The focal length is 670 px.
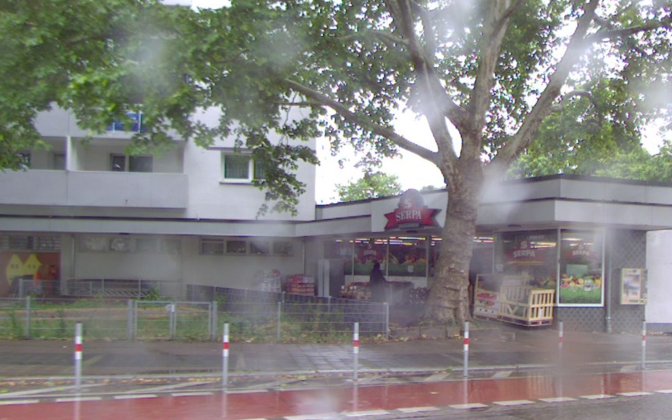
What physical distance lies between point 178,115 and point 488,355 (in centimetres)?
633

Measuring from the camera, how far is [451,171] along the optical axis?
1580cm

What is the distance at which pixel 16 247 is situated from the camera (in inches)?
1149

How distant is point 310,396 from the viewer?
93.0 feet

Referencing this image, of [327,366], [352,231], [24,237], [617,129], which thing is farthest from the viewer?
[24,237]

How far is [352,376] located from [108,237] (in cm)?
2172

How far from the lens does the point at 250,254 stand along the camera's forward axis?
95.2 ft

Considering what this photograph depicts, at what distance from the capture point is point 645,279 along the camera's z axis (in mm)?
19346

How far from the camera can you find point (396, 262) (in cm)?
2470

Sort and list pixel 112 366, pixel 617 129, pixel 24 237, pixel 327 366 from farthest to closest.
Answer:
pixel 24 237, pixel 617 129, pixel 327 366, pixel 112 366

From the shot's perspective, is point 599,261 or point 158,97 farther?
point 599,261

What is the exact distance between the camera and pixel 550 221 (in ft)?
61.8

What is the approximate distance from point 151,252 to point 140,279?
118 centimetres

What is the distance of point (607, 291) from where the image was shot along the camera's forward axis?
18930 mm

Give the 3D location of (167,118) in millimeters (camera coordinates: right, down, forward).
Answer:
(-2556, -1328, 10671)

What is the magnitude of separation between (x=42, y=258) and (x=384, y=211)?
15784 millimetres

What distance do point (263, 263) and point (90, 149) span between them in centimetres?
903

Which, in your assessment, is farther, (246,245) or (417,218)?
(246,245)

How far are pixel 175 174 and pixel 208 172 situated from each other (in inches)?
52.6

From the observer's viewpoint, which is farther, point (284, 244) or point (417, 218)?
point (284, 244)

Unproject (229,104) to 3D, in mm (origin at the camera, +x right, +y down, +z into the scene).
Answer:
(-1735, -1653, 11445)

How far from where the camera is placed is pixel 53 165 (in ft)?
95.3

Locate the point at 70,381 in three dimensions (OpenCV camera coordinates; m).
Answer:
(-3.81, 2.39, 9.83)
